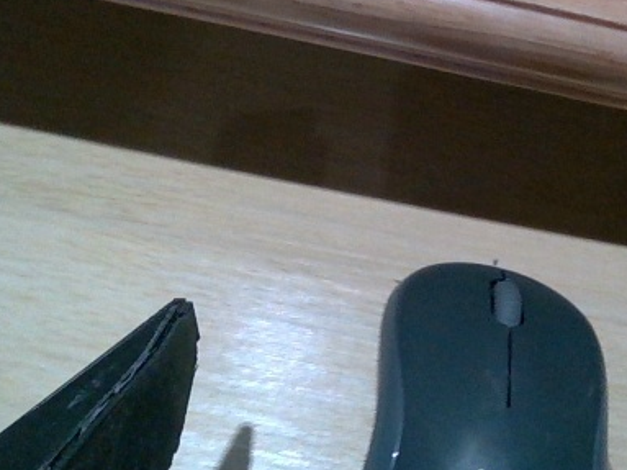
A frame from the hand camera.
Q1. In the wrist camera, up or down from the end effector centerline, how far is the mouse at column 475, row 433?
A. 1.4in up
B. 1.4in down
A1. B. 1.4in down

Q2. Tell me how much farther the gripper must advance to line up with the mouse at column 475, row 433. (Unit: inches)
A2. 0.4in

